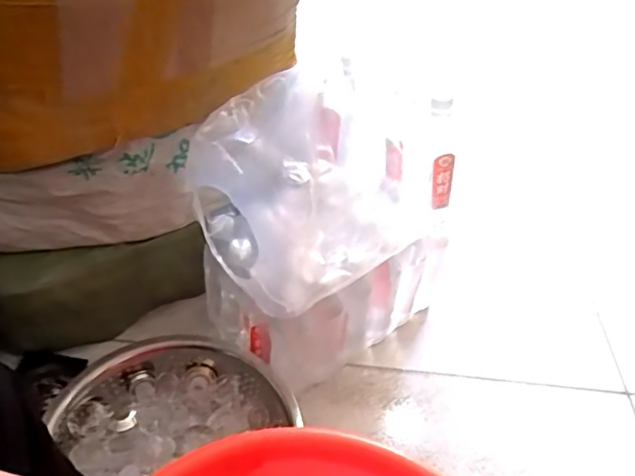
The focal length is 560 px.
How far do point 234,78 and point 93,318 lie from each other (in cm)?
41.5

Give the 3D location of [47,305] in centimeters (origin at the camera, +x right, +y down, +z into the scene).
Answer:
(-37.4, 9.3, 77.3)

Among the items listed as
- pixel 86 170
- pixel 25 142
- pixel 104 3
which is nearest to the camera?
pixel 104 3

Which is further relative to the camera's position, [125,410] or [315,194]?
[125,410]

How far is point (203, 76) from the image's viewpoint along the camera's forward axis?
27.40 inches

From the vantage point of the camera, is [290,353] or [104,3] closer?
[104,3]

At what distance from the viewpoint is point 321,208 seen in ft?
2.220

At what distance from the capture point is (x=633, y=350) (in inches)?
42.90

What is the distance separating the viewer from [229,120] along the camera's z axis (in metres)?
0.703

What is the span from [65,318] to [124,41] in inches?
16.72

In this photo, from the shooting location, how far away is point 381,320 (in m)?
0.900

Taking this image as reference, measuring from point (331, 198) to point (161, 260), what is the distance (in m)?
0.310

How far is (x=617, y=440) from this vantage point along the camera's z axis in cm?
83.3

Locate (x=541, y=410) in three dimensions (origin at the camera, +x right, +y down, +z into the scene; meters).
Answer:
(0.343, 0.265, 0.855)

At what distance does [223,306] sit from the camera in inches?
37.32

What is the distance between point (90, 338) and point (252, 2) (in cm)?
55.5

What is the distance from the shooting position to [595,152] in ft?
4.640

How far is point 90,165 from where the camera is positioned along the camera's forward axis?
721 mm

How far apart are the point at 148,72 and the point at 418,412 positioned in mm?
608

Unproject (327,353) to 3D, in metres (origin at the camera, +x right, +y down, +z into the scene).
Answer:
(0.016, 0.181, 0.870)

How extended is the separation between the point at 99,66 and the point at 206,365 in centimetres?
43.8

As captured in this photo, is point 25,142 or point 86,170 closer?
point 25,142

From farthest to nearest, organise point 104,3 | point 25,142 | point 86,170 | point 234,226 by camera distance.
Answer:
point 234,226 → point 86,170 → point 25,142 → point 104,3
